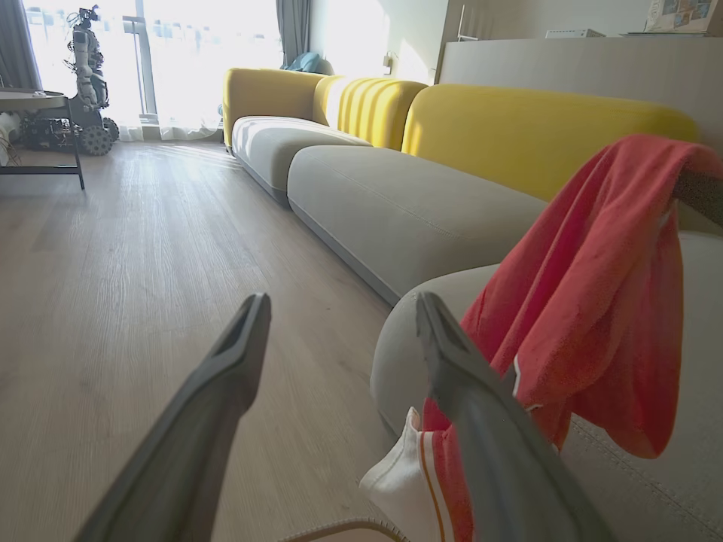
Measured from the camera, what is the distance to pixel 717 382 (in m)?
0.426

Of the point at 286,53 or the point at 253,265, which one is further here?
the point at 286,53

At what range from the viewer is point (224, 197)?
200.7cm

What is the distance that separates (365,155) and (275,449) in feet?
3.754

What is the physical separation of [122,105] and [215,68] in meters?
0.868

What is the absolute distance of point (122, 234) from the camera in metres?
1.466

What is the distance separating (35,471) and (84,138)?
274.4 centimetres

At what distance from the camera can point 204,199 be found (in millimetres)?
1953

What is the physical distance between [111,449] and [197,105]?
3446mm

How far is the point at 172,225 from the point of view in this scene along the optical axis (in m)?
1.585

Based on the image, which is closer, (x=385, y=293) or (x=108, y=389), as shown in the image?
(x=108, y=389)

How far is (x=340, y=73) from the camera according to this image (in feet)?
9.919

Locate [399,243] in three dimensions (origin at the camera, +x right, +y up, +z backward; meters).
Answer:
(0.102, 0.076, -1.008)

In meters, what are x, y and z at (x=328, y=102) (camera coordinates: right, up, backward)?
(-0.229, 1.174, -2.512)

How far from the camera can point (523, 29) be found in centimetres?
173.4

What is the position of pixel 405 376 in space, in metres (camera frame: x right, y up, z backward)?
(0.069, -0.165, -0.588)

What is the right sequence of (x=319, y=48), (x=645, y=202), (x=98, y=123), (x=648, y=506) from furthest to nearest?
(x=319, y=48) > (x=98, y=123) > (x=648, y=506) > (x=645, y=202)

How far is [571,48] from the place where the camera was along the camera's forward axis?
4.404 ft

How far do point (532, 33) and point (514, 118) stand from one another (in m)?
0.763

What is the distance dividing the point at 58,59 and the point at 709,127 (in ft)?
12.842

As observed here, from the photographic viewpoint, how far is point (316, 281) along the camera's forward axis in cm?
128.9

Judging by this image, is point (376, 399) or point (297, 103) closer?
point (376, 399)

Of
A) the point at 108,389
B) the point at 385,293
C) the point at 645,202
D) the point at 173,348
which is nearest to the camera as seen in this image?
the point at 645,202
